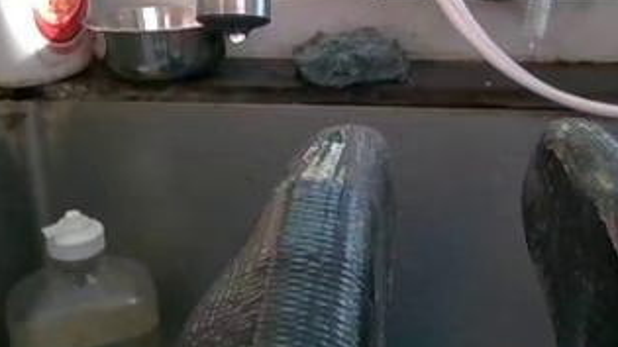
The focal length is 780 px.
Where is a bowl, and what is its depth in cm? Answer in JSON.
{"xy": [152, 44], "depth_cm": 44.7}
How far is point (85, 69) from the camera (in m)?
0.467
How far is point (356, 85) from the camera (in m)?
0.444
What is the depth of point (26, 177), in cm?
44.3
